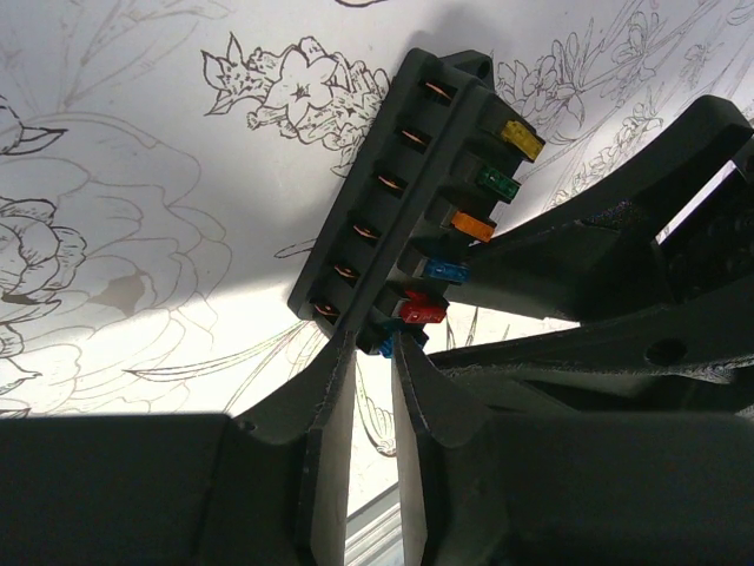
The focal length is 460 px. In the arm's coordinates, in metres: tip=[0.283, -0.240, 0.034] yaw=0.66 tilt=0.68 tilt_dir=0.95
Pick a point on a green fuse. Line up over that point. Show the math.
Green fuse: pixel (490, 177)
Where the gripper would land: (333, 315)
Gap right in the image ~ 0.046 m
Gap up in the image ~ 0.046 m
Image right, in the arm's axes = (cos(yaw), sin(yaw)) = (cos(0.66), sin(0.66)) = (0.790, 0.613)
Image up, in the arm's axes = (-sin(yaw), cos(yaw)) = (-0.613, 0.790)
Move = gap right * image right + gap up * image up = 0.046 * (0.790, 0.613) + 0.046 * (-0.613, 0.790) = (0.008, 0.065) m
Target = tip + move = (0.283, -0.240) + (0.008, 0.065) = (0.291, -0.175) m
Length of the move = sqrt(0.008**2 + 0.065**2) = 0.065 m
Lined up to begin with (within 0.02 m)? 0.065 >= 0.02, so no
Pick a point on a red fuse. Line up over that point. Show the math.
Red fuse: pixel (420, 311)
Where the gripper would land: (333, 315)
Gap right in the image ~ 0.020 m
Gap up in the image ~ 0.007 m
Image right, in the arm's axes = (cos(yaw), sin(yaw)) = (cos(0.66), sin(0.66)) = (0.790, 0.613)
Image up, in the arm's axes = (-sin(yaw), cos(yaw)) = (-0.613, 0.790)
Move = gap right * image right + gap up * image up = 0.020 * (0.790, 0.613) + 0.007 * (-0.613, 0.790) = (0.012, 0.018) m
Target = tip + move = (0.283, -0.240) + (0.012, 0.018) = (0.295, -0.222) m
Length of the move = sqrt(0.012**2 + 0.018**2) = 0.022 m
Lined up to begin with (within 0.02 m)? 0.022 >= 0.02, so no
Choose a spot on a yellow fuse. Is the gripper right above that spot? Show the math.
Yellow fuse: pixel (514, 132)
Where the gripper would land: (333, 315)
Gap right in the image ~ 0.054 m
Gap up in the image ~ 0.057 m
Image right, in the arm's axes = (cos(yaw), sin(yaw)) = (cos(0.66), sin(0.66)) = (0.790, 0.613)
Image up, in the arm's axes = (-sin(yaw), cos(yaw)) = (-0.613, 0.790)
Move = gap right * image right + gap up * image up = 0.054 * (0.790, 0.613) + 0.057 * (-0.613, 0.790) = (0.008, 0.078) m
Target = tip + move = (0.283, -0.240) + (0.008, 0.078) = (0.291, -0.162) m
Length of the move = sqrt(0.008**2 + 0.078**2) = 0.078 m
Lined up (within 0.02 m)? 0.078 >= 0.02, so no
